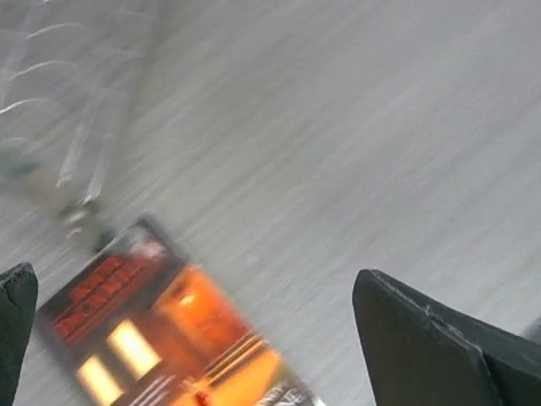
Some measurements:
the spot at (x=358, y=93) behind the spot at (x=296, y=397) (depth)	4.0 in.
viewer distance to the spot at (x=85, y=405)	15.1 in.
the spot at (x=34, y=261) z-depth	16.4 in.
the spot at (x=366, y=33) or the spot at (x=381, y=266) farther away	The spot at (x=366, y=33).
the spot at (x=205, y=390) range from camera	14.7 in.
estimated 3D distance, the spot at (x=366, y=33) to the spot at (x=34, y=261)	13.9 in.
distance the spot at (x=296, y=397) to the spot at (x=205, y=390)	2.5 in.
